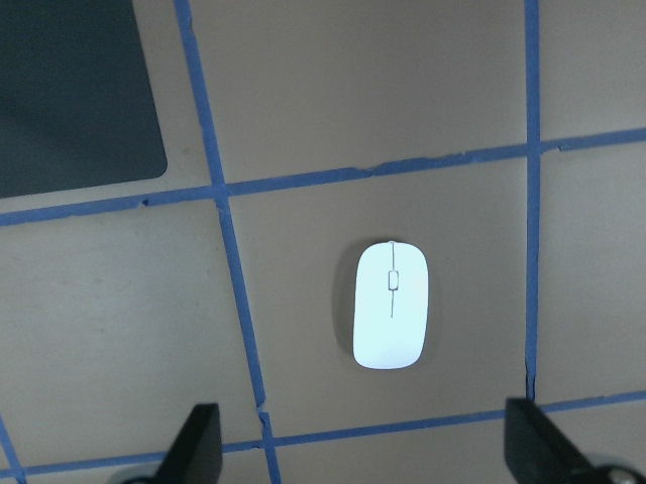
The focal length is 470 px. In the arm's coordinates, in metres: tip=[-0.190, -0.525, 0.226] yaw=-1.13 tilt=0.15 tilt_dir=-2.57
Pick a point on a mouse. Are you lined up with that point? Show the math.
Mouse: pixel (391, 291)
Where the gripper would land: (334, 243)
Offset right in the picture ≈ 0.045 m
Offset up in the picture ≈ -0.041 m
Picture right, in the arm's axes = (cos(yaw), sin(yaw)) = (cos(-1.13), sin(-1.13)) = (0.427, -0.904)
Picture up, in the arm's axes = (-sin(yaw), cos(yaw)) = (0.904, 0.427)
Move = offset right · picture right + offset up · picture up = 0.045 · (0.427, -0.904) + (-0.041) · (0.904, 0.427) = (-0.018, -0.058) m
New position = tip + move = (-0.190, -0.525) + (-0.018, -0.058) = (-0.208, -0.583) m
Length of the move = √((-0.018)² + (-0.058)²) = 0.061 m
Lined up (within 0.02 m)? 0.061 ≥ 0.02, so no
